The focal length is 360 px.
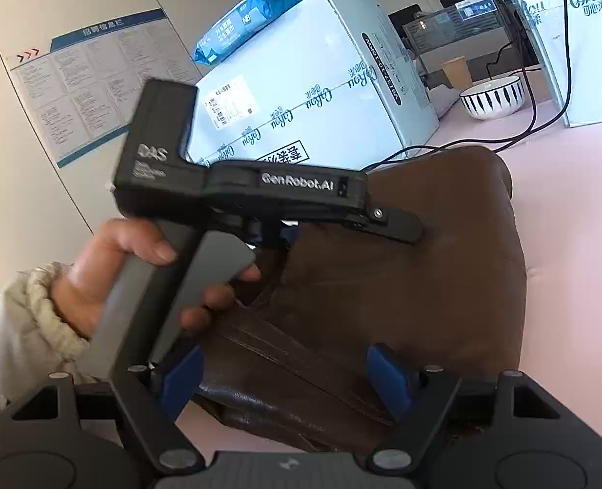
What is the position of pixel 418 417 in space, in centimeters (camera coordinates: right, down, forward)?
(2.5, 3.6, 6.8)

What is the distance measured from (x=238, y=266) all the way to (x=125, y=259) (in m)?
0.07

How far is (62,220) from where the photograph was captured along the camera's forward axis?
61.33 inches

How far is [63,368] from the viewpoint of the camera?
0.641ft

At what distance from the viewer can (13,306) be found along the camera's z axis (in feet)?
0.61

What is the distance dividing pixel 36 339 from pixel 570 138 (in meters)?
0.52

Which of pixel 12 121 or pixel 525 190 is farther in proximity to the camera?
pixel 12 121

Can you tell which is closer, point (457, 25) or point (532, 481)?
point (532, 481)

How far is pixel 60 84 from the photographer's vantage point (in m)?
1.58

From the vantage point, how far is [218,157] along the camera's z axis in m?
0.74

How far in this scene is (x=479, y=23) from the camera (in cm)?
176.6

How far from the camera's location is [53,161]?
1.54 m

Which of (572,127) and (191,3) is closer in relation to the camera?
(572,127)

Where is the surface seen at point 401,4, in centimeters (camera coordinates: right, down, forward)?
(109.2, -258.3, 320.7)

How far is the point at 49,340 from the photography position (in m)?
0.19

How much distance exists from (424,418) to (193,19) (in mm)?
2906

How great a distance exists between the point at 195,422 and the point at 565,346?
0.21 m
